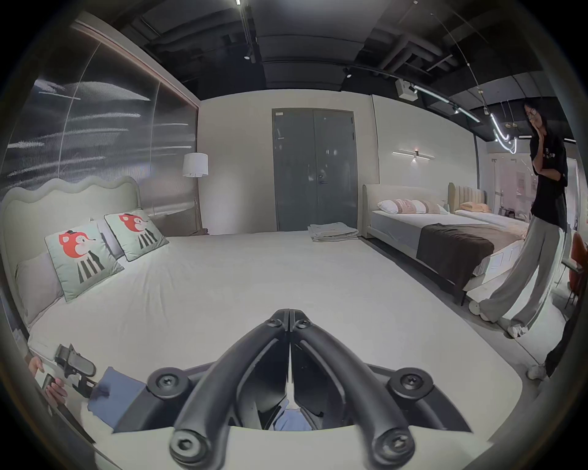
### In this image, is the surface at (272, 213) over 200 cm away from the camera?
yes

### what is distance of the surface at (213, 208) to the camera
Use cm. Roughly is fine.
approx. 282 cm

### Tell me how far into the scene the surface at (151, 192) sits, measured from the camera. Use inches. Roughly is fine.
approx. 60 in

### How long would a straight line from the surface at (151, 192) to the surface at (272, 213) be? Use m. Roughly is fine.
approx. 1.89 m

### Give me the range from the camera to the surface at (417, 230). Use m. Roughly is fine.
approx. 1.53 m

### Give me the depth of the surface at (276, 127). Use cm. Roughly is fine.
approx. 257 cm

